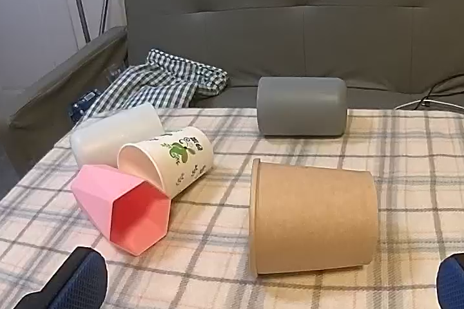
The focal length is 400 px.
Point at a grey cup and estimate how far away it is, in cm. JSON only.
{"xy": [303, 106], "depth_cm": 45.2}
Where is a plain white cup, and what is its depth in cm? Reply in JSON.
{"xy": [116, 134], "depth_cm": 40.6}
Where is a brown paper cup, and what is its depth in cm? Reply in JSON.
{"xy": [316, 217], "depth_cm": 26.5}
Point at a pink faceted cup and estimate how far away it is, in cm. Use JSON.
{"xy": [126, 211], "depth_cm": 31.4}
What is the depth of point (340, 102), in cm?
44.8
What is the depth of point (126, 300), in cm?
28.2
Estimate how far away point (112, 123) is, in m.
0.414
